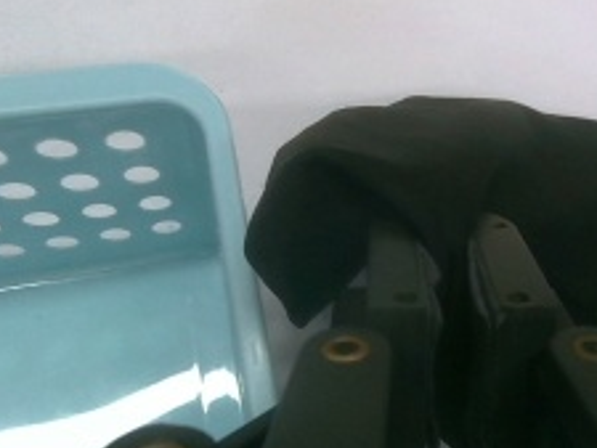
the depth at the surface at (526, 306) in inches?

Measured from the camera, the surface at (526, 306) is 2.9 in away.

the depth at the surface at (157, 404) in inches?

Measured from the camera, the surface at (157, 404) is 7.3 in away.

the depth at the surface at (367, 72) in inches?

Measured from the camera, the surface at (367, 72) is 9.2 in away.

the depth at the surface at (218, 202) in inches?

Measured from the camera, the surface at (218, 202) is 5.1 in away.

